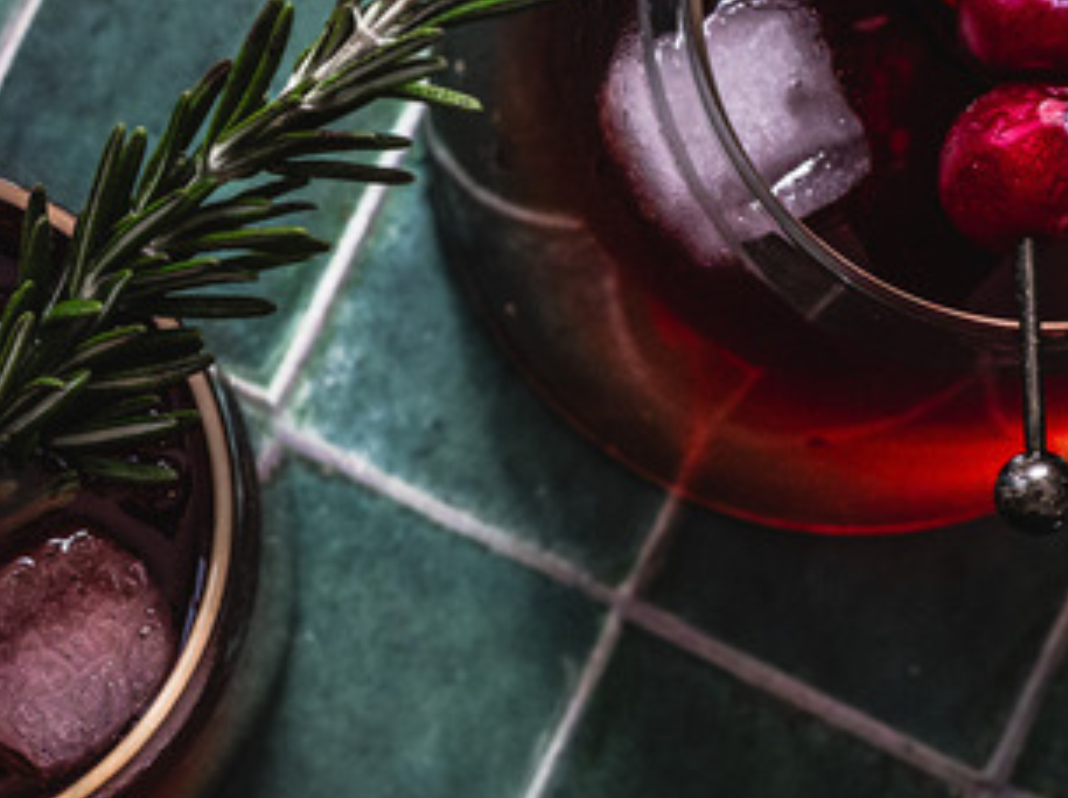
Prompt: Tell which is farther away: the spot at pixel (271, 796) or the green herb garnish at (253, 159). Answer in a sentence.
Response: The spot at pixel (271, 796) sits farther back.

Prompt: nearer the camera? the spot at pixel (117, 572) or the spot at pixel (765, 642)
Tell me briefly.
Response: the spot at pixel (117, 572)

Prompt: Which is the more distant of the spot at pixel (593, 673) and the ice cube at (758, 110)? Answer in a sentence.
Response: My answer is the spot at pixel (593, 673).

